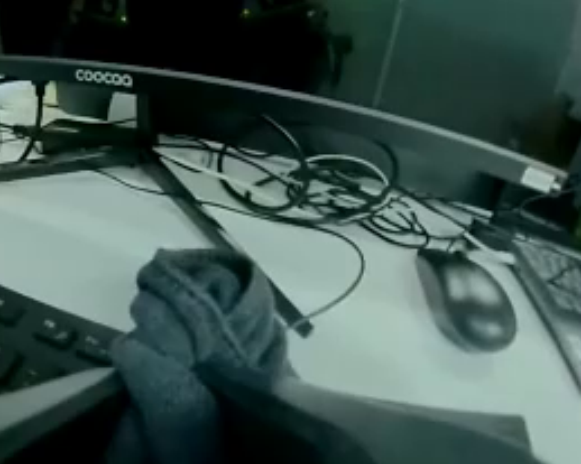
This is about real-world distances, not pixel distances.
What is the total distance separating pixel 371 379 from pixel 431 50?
18.1 centimetres

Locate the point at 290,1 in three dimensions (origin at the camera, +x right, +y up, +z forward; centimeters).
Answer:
(0.7, 12.4, 16.6)

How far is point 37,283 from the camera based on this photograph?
0.161 metres

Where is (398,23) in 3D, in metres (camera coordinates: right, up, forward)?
(0.065, 0.109, 0.172)

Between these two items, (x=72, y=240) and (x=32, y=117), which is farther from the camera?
(x=32, y=117)

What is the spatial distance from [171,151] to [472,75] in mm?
291

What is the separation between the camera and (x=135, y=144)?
0.945 feet

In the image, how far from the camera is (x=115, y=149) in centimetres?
27.9

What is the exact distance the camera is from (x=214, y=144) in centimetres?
38.9

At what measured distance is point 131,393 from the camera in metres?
0.086

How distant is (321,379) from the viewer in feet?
0.597

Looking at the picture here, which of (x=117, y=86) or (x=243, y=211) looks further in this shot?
(x=243, y=211)

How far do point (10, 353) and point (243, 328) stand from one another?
92mm

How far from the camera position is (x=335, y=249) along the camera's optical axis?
0.944 feet

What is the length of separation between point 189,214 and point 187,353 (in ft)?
0.572

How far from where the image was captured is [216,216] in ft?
0.918

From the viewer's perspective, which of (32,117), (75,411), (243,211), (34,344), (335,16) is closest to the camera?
(75,411)

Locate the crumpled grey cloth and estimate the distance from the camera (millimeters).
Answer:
(191, 326), 101 millimeters
